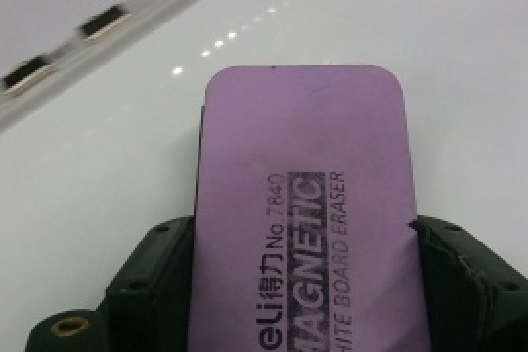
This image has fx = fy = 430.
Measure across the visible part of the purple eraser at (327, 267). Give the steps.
Actual size ≈ 4.5 cm
Endpoints: (194, 267), (419, 267)
Size in the image = 419 - 194 = 225 px
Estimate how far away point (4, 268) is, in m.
0.131
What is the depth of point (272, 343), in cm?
7.9
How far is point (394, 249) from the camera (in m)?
0.085
